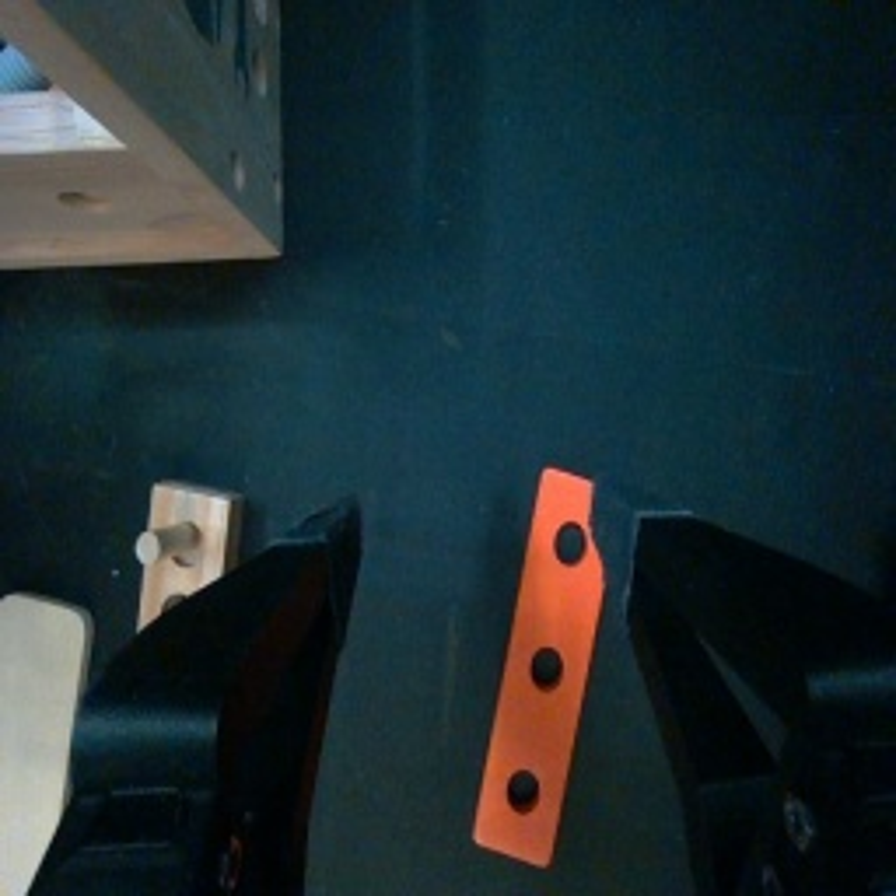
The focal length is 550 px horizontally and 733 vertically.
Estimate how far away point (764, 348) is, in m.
0.189
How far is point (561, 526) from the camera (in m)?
0.196
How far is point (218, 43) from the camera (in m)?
0.149
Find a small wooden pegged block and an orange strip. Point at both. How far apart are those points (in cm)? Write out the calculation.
Small wooden pegged block: at (190, 540), depth ≈ 19.3 cm
Orange strip: at (558, 603), depth ≈ 19.6 cm
Offset in the image plane ≈ 13.1 cm
Depth offset = 19.6 - 19.3 = 0.3 cm
Distance = √(offset in the image plane² + depth offset²) = √(13.1² + 0.3²) = 13.1 cm
